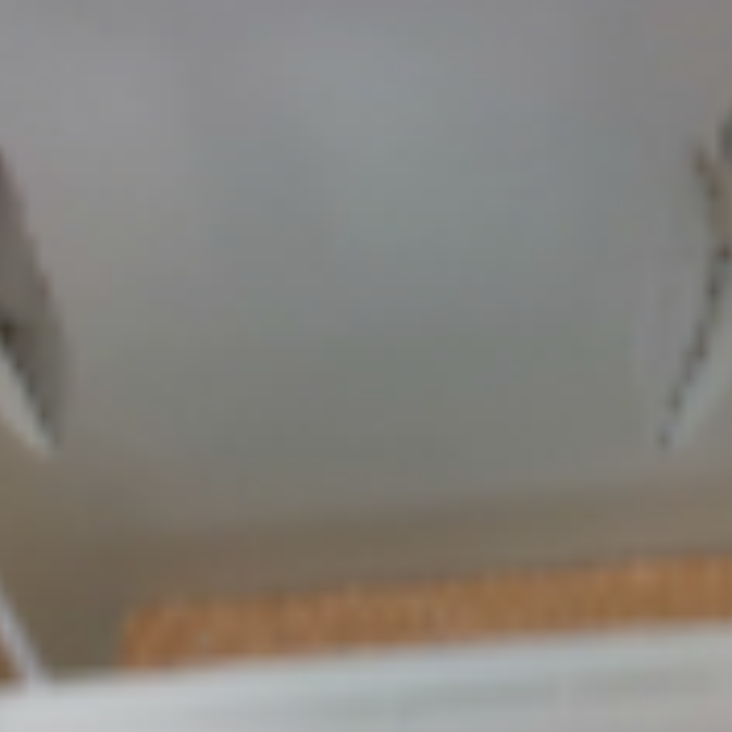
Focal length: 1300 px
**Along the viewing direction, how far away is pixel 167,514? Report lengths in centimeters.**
Roughly 39.0 cm from the viewpoint.

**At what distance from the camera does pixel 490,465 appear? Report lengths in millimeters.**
That's 381 mm.

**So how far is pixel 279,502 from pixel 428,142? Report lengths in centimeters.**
12.8 cm or so.

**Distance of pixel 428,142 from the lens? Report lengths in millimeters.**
Maybe 312 mm.

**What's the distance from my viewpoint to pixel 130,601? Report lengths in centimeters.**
41.3 cm, roughly.

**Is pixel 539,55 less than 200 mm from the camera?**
no

